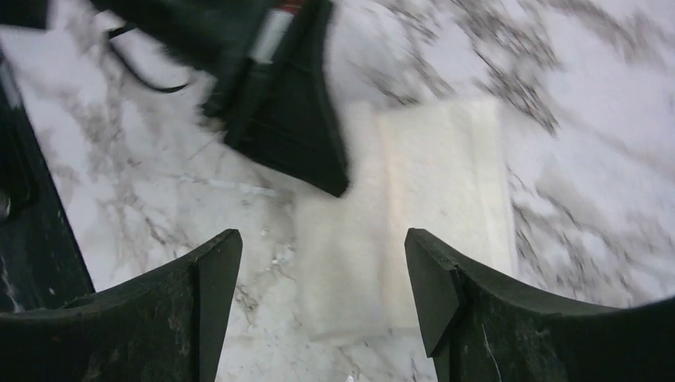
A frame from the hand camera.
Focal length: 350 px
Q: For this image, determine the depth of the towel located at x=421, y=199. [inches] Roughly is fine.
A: Approx. 10 in.
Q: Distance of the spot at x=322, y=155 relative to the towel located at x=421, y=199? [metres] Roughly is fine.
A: Approx. 0.08 m.
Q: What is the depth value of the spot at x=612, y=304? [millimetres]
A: Approx. 226 mm.
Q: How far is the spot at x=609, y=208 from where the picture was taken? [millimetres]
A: Approx. 239 mm.
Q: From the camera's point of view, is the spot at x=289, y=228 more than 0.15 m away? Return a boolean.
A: True
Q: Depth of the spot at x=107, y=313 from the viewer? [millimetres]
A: Approx. 63 mm.
